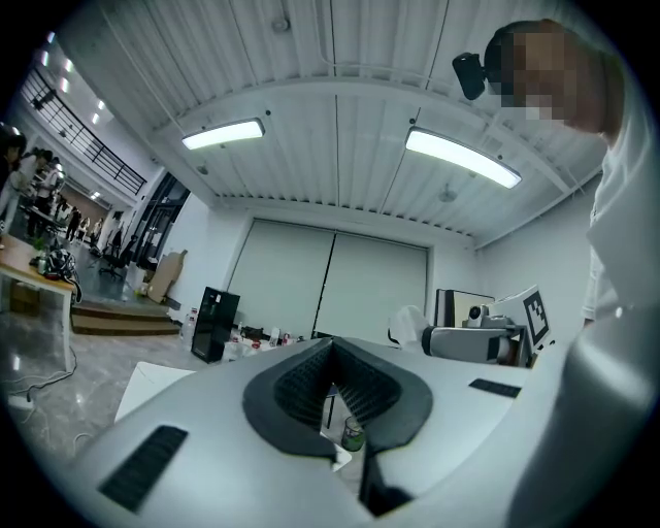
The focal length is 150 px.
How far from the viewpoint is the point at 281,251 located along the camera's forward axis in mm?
2917

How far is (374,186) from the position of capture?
2085mm

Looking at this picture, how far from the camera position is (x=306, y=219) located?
111.88 inches

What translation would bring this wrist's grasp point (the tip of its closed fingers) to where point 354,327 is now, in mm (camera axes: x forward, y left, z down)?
(2387, -386, 1051)

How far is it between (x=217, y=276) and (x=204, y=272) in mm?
361

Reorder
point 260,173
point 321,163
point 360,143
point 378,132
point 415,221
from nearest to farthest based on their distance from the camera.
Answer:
1. point 378,132
2. point 360,143
3. point 321,163
4. point 260,173
5. point 415,221

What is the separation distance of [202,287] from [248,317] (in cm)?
115.8

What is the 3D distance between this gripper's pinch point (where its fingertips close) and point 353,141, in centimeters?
196.8

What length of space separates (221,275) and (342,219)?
2.544 meters

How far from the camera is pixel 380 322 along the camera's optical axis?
2489 millimetres

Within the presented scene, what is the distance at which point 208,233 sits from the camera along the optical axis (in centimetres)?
292.0

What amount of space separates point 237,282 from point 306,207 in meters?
1.956

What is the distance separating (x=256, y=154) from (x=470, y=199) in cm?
315.7

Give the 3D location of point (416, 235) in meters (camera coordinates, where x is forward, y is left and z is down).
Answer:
(2.651, -1.575, -0.491)

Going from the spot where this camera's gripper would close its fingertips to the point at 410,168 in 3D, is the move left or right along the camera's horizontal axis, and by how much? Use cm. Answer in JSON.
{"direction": "right", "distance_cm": 97.6}

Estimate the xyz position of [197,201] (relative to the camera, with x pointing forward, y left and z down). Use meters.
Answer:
(3.242, 3.548, -1.615)

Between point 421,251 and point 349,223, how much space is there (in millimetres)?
1525

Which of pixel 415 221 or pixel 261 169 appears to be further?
pixel 415 221

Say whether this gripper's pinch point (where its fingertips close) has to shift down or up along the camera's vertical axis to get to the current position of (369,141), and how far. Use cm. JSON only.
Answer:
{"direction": "up", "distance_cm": 137.6}

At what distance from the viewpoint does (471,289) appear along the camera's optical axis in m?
2.304

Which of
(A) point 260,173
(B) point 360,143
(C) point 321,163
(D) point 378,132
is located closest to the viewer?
(D) point 378,132

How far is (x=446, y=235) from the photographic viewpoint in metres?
2.574

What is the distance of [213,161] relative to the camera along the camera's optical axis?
77.99 inches

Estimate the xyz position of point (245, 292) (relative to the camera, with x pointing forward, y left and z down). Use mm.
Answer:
(2686, 1593, 569)

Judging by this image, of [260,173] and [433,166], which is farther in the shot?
[260,173]

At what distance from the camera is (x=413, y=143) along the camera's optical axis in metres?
0.994

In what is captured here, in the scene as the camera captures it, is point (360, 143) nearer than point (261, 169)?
Yes
